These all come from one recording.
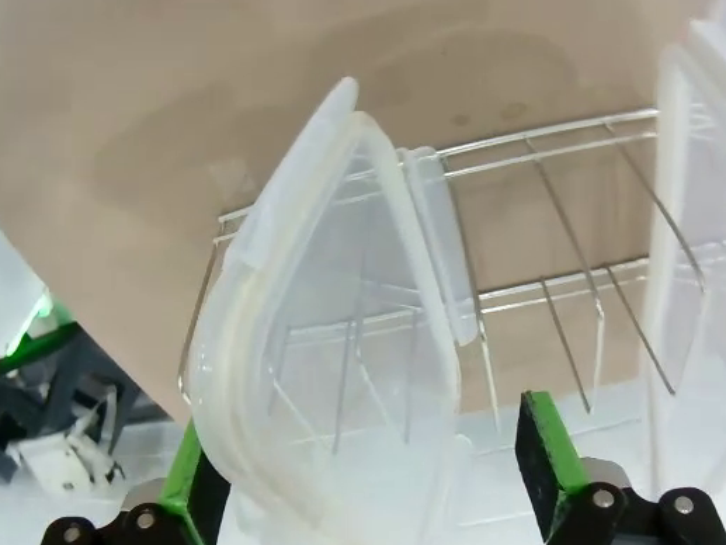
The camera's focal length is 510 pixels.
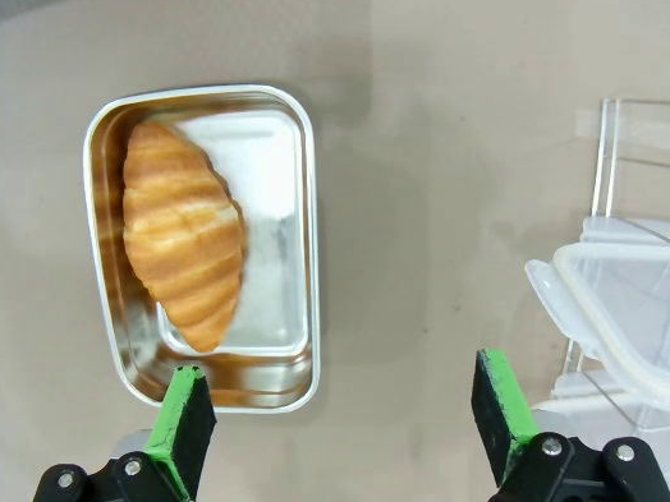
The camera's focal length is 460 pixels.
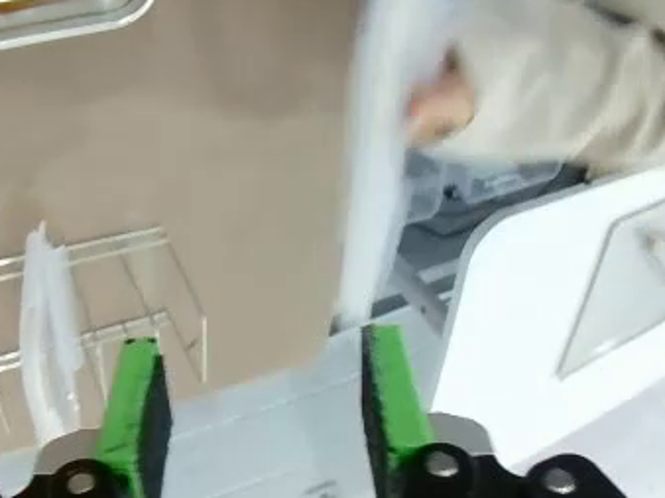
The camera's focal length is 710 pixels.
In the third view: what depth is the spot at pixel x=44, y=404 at 36.8 cm
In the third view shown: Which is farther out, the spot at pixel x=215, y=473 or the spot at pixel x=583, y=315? The spot at pixel x=215, y=473
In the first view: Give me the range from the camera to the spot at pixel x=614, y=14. 17.0 cm
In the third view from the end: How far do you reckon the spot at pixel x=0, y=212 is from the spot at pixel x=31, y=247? 3.0 cm
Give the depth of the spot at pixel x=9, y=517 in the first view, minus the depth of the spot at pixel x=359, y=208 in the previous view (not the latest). 158.3 cm
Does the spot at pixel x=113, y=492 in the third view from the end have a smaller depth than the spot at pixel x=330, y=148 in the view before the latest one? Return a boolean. False
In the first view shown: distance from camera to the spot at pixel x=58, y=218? 25.0 cm
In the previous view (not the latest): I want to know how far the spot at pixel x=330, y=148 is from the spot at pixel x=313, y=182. 2.5 cm
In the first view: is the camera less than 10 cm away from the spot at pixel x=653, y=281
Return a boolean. False
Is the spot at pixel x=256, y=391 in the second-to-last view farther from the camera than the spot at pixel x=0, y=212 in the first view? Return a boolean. True
